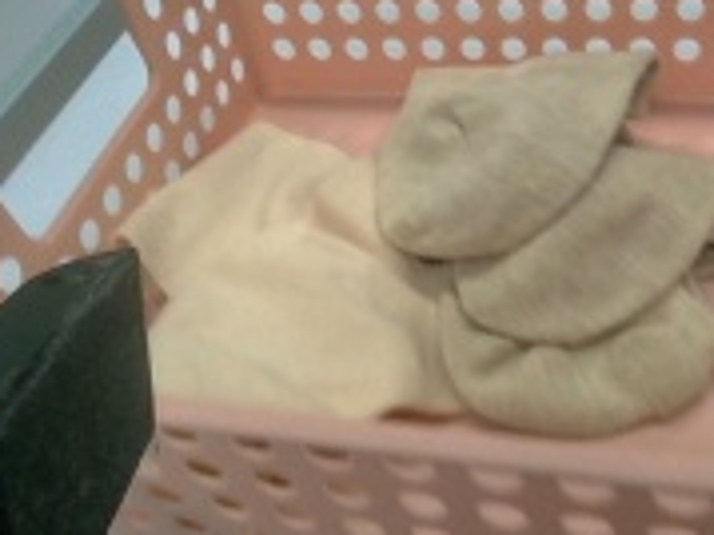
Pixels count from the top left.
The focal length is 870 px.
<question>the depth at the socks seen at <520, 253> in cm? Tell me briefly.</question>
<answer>23.3cm.</answer>
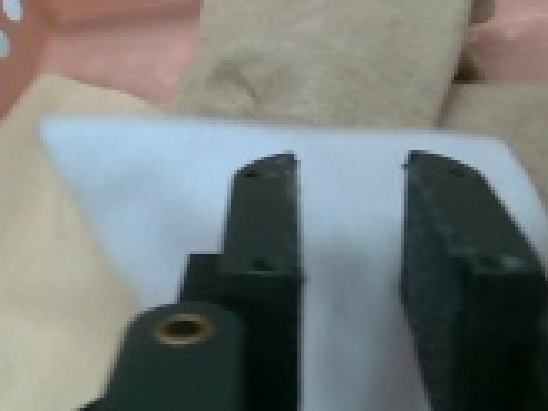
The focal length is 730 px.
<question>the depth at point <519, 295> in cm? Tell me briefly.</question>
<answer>7.5cm.</answer>
